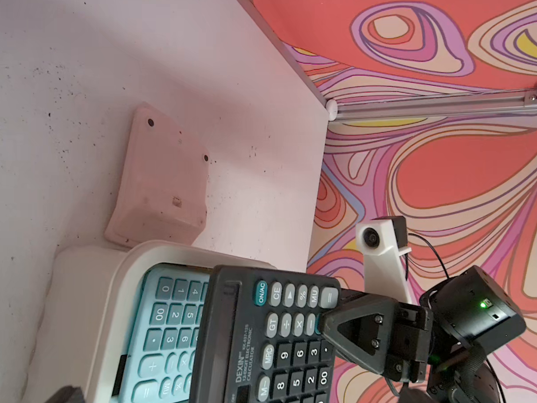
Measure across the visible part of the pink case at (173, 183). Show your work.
Physical size ~ 10.5 cm
Edge pixels: (122, 171), (205, 192)
Apparent size = sqrt((205 - 122)**2 + (192 - 171)**2) = 86 px
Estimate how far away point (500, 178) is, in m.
0.634
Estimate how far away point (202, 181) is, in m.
0.393
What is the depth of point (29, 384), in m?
0.264
